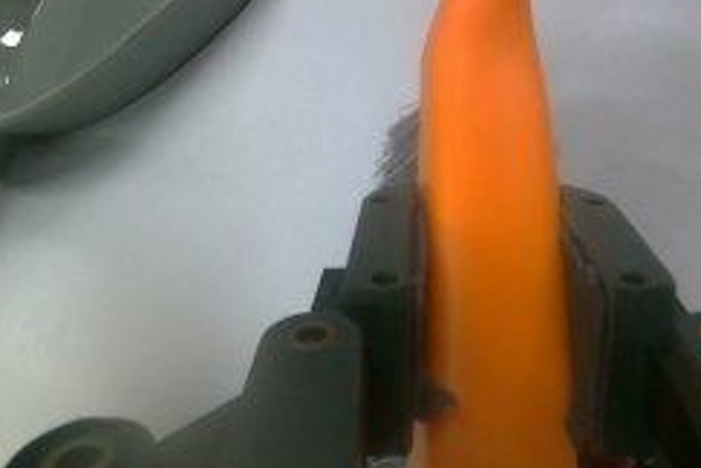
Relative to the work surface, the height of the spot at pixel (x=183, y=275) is 0.0 cm.
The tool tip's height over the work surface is 4.1 cm.
